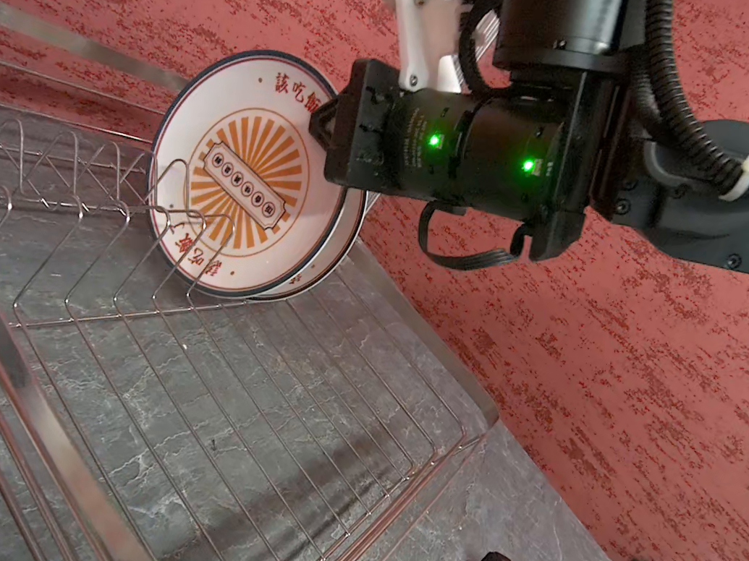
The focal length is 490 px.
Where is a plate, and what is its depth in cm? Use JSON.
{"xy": [244, 199], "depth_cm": 39.7}
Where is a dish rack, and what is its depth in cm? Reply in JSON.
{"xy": [230, 446], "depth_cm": 34.2}
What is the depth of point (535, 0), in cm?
20.6
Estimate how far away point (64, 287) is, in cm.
34.5
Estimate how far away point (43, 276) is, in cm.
33.9
